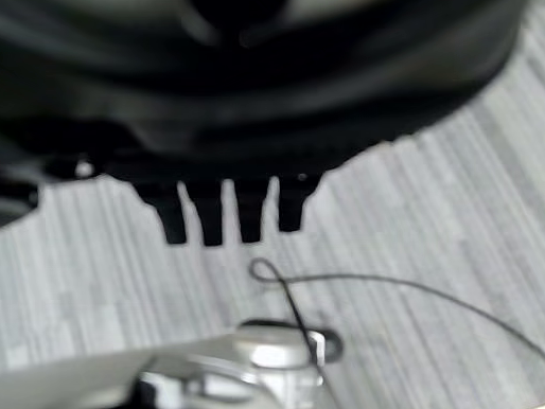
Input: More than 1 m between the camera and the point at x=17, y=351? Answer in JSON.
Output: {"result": false}
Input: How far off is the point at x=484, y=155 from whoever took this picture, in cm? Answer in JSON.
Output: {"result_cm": 70.8}
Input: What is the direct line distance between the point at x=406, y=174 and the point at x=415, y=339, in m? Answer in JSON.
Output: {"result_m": 0.334}
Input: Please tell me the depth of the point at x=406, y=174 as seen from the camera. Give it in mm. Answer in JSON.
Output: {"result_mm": 709}
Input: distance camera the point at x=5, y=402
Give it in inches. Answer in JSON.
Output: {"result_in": 6.0}
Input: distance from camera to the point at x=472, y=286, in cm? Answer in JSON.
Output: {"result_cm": 63.7}
